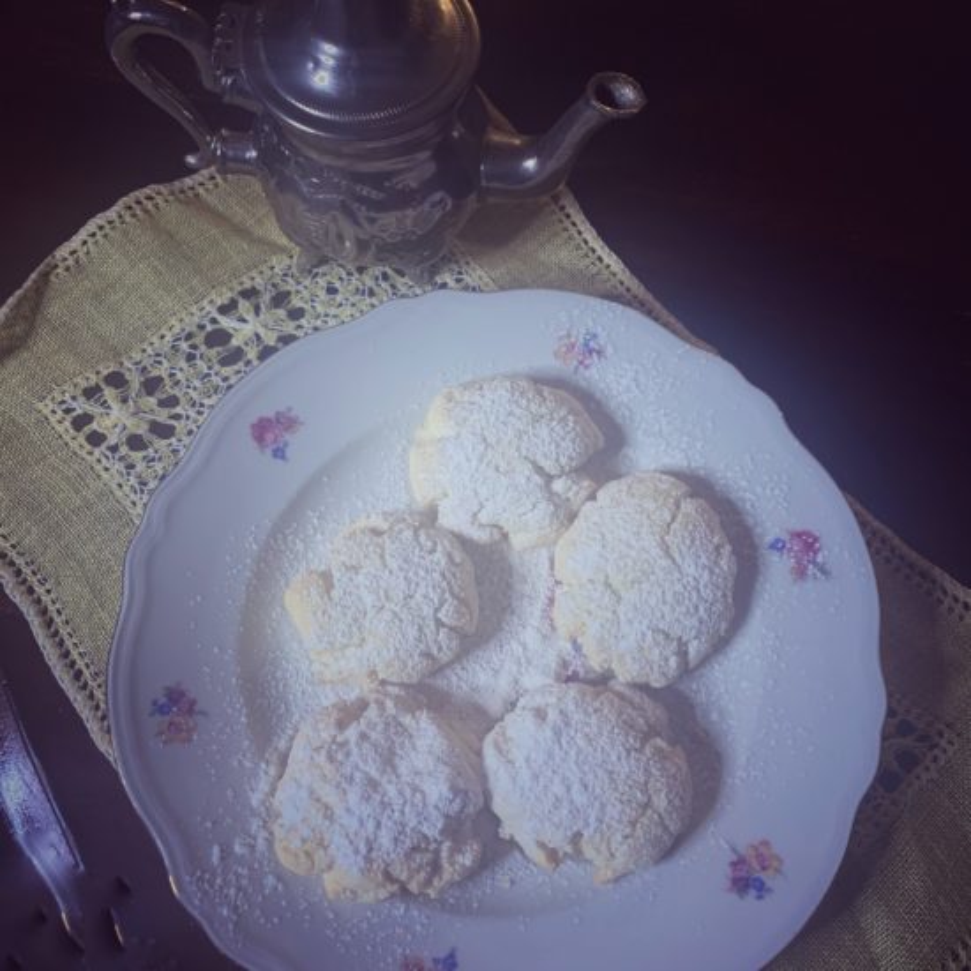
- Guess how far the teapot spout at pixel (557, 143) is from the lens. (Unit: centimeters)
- 50.4 centimeters
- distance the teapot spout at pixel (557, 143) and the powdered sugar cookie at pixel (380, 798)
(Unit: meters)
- 0.216 meters
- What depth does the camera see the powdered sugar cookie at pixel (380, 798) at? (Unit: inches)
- 18.4 inches
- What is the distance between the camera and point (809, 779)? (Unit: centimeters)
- 48.1 centimeters
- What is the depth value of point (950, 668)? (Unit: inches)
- 19.9 inches
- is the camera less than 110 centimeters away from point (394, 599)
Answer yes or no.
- yes
